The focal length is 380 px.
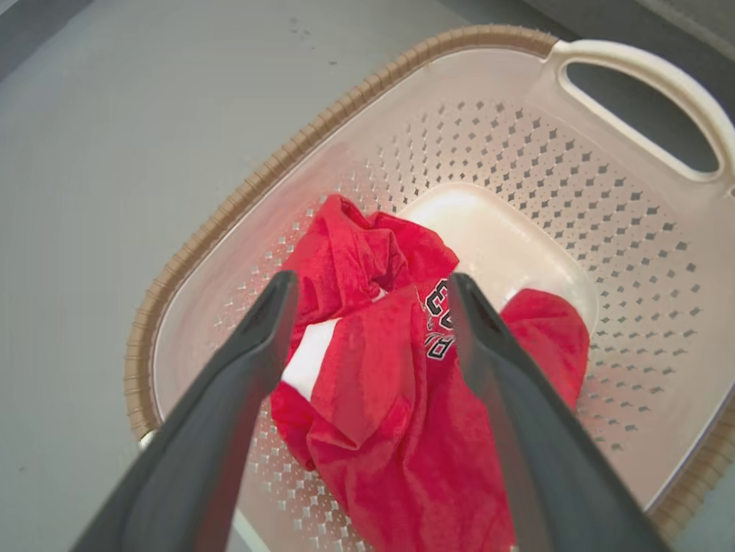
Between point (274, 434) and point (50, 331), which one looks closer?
point (274, 434)

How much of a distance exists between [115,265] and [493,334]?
1.387 ft

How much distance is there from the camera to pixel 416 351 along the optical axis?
0.22 meters

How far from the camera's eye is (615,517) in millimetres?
53

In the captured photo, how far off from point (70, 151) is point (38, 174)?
4.6 centimetres

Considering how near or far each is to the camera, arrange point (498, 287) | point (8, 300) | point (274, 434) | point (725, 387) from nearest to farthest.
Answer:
point (725, 387)
point (274, 434)
point (498, 287)
point (8, 300)

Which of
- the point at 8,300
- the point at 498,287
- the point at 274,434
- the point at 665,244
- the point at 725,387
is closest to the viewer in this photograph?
the point at 725,387

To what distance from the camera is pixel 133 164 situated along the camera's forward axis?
0.42 meters

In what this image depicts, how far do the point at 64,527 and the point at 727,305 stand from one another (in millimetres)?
542

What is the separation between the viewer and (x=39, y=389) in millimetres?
361

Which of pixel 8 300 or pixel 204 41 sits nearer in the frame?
pixel 8 300

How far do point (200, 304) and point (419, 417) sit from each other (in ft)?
0.50

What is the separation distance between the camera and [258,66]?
0.44 m

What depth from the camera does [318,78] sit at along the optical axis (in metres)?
0.43

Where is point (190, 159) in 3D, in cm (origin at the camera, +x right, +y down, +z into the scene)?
(-19.6, -12.9, 41.4)

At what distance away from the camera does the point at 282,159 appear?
0.23 meters

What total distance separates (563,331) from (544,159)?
119 millimetres

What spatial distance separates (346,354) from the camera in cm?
21.8

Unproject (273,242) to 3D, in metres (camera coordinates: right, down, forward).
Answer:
(-0.065, -0.023, 0.261)

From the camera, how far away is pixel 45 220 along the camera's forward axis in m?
0.41

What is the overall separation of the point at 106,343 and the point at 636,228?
1.532 feet

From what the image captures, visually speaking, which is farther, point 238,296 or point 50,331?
point 50,331

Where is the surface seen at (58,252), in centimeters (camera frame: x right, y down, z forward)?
(-33.8, -2.6, 39.6)
